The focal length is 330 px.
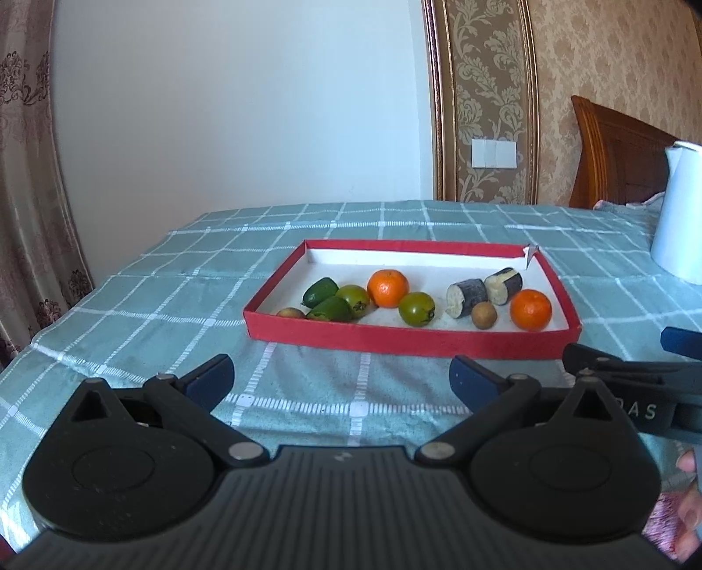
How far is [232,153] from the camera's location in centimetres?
89.3

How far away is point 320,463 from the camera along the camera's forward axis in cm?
5.7

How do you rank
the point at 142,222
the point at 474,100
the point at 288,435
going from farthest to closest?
the point at 142,222 > the point at 474,100 > the point at 288,435

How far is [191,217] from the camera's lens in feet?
3.133

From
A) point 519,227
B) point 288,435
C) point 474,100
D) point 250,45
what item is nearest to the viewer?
point 288,435

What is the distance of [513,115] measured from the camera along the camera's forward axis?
85.4 centimetres

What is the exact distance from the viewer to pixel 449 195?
0.934 m

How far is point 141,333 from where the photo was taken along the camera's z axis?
332mm

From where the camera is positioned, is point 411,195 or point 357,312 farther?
point 411,195

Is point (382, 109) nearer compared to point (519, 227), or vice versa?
point (519, 227)

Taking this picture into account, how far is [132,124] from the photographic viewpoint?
2.595 feet

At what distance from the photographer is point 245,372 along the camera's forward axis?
0.896ft

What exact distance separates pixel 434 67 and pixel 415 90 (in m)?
0.118

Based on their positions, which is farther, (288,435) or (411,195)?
(411,195)

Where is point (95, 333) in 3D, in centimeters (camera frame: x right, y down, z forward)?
(-31.9, 7.3, 33.0)

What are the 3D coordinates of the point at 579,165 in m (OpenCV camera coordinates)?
(0.905, -0.429, 0.954)

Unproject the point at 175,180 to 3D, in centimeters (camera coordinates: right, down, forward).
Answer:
(-52.3, -30.2, 89.7)

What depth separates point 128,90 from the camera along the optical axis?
0.741 m

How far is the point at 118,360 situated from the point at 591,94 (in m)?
1.623

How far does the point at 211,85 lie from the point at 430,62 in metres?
0.641

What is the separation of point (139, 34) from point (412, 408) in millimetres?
1201

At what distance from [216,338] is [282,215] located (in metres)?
0.441

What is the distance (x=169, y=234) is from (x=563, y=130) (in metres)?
1.344
